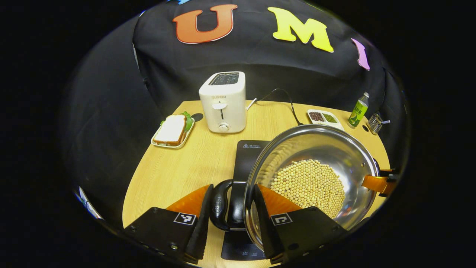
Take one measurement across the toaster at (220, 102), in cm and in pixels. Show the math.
Physical size ≈ 11.3 cm
Edge pixels: (201, 104), (246, 101)
Apparent size = √((246 − 201)² + (104 − 101)²) = 45 px
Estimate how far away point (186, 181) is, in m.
0.25
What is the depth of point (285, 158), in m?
0.20
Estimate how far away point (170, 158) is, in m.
0.29
